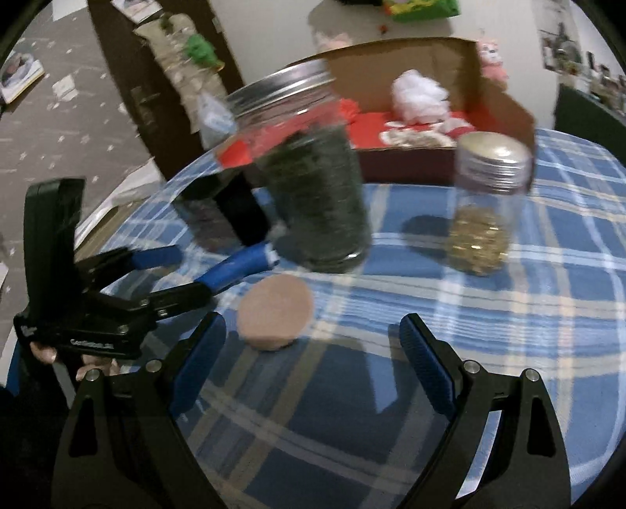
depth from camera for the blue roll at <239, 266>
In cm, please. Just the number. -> 17.2
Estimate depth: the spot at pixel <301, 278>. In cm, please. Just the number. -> 16.6
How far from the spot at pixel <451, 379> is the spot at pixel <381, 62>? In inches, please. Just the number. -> 17.7
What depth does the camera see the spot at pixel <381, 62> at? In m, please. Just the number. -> 0.311
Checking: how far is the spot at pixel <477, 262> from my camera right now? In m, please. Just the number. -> 0.121
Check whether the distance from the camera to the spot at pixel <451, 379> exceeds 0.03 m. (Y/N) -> Y
